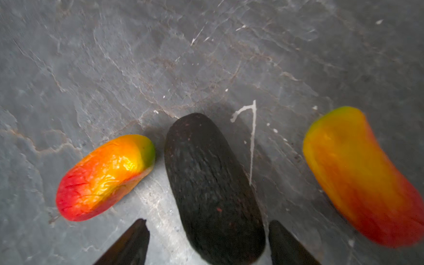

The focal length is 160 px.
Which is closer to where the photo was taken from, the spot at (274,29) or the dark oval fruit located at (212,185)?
the dark oval fruit located at (212,185)
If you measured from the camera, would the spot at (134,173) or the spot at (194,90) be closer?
the spot at (134,173)
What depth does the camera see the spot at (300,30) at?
12.9cm
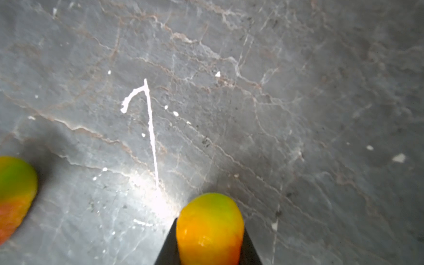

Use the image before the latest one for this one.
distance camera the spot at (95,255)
13.9cm
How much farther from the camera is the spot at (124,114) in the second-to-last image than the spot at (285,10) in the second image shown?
5.9cm
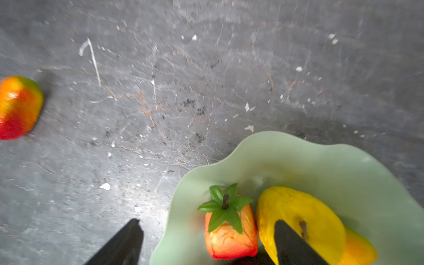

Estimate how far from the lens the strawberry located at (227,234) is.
13.4cm
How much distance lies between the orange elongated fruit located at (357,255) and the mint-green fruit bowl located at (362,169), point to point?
6.3cm
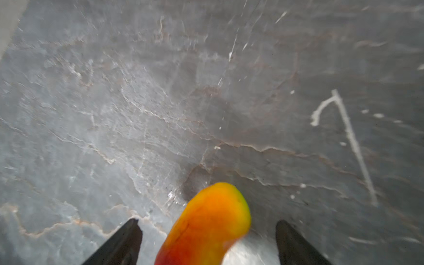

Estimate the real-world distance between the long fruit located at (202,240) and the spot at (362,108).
11.6cm
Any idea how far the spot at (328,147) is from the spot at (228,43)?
9.6cm
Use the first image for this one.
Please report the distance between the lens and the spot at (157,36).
15.0cm
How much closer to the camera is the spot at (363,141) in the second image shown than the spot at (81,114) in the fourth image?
7.6cm
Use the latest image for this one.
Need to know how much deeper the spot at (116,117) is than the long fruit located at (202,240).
6.9cm
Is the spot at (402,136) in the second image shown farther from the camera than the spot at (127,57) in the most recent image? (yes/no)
no
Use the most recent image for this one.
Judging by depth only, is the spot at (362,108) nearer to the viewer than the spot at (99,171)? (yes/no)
yes
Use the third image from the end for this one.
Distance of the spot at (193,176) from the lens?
9.8cm
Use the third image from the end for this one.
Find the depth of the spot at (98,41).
10.1cm
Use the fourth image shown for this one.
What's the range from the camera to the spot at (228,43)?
12.4cm
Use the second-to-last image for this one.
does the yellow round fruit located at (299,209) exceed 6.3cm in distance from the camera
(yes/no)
yes
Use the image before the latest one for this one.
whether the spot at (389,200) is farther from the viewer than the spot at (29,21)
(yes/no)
no
